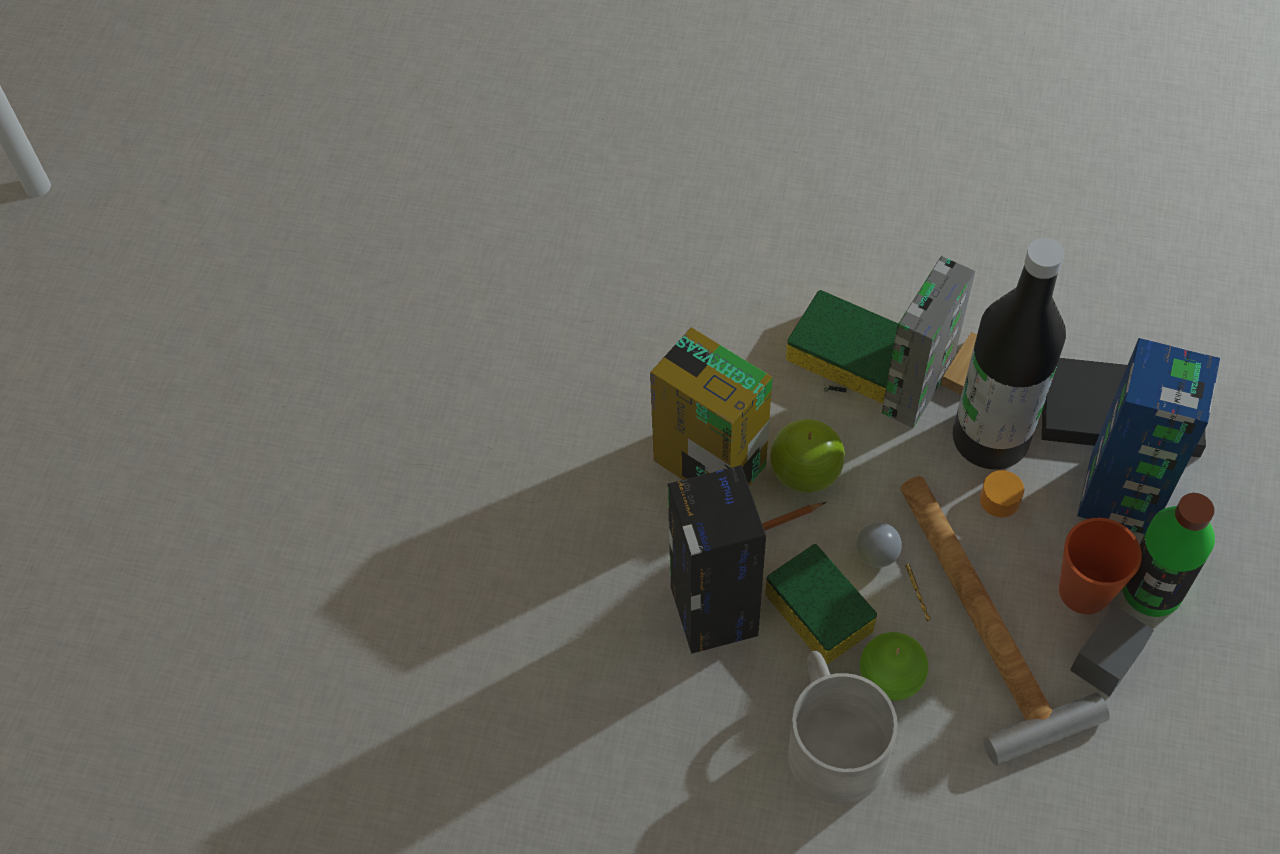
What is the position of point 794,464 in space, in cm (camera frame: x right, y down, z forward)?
(14.5, 3.5, 158.6)

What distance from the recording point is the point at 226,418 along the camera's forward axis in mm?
1695

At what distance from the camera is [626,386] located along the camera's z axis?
5.582ft

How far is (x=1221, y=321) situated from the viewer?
172.1 centimetres

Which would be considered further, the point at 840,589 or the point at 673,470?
the point at 673,470

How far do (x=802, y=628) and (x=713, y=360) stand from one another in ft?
0.84

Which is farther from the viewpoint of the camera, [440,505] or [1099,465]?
[440,505]

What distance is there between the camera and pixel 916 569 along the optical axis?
1.59 meters

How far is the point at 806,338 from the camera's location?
66.23 inches

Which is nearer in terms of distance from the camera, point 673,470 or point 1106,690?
point 1106,690

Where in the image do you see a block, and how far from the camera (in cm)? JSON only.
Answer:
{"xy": [1111, 650], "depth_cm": 149.6}

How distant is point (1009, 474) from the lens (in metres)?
1.61

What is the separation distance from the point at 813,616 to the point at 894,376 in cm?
25.2

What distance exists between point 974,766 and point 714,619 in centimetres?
26.3

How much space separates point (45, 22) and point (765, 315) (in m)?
0.94

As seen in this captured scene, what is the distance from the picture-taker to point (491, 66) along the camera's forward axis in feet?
6.33

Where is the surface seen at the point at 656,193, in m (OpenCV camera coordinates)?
(0.018, -0.253, 1.827)

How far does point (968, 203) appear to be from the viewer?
1.81 m

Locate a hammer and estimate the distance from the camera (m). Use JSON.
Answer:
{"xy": [1000, 644], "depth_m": 1.520}
